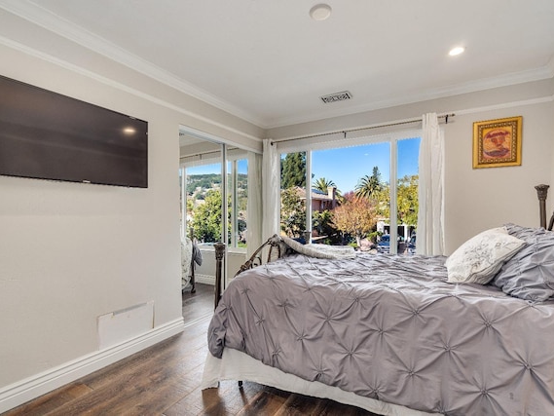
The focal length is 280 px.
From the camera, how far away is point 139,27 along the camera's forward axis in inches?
82.5

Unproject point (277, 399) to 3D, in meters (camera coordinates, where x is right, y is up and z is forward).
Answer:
(0.00, -1.23, 1.79)

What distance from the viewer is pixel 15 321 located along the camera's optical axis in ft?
5.96

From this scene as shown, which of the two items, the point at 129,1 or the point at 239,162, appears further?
the point at 239,162

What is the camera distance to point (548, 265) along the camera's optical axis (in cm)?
131

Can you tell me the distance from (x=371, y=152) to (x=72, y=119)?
10.7 feet

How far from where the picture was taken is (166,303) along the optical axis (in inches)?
111

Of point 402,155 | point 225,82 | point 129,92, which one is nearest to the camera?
point 129,92

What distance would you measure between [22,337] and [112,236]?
0.85 m

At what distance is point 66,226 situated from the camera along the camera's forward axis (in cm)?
207

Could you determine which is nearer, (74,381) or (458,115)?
(74,381)

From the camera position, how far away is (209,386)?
1897mm

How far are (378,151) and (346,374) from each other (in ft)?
9.67

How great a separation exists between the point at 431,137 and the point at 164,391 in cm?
347

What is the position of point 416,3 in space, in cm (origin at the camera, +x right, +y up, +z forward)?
(93, 136, 184)

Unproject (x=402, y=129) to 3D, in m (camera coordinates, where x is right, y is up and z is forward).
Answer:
(1.54, 0.97, 3.39)

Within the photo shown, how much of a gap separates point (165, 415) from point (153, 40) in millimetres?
2686

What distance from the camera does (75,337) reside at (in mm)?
2105

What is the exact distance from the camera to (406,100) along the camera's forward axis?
11.0 feet

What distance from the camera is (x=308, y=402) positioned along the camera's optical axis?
5.75 ft

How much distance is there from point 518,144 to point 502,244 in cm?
191

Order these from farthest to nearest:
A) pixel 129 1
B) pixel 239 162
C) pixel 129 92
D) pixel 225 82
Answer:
pixel 239 162
pixel 225 82
pixel 129 92
pixel 129 1

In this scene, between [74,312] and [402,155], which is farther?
[402,155]
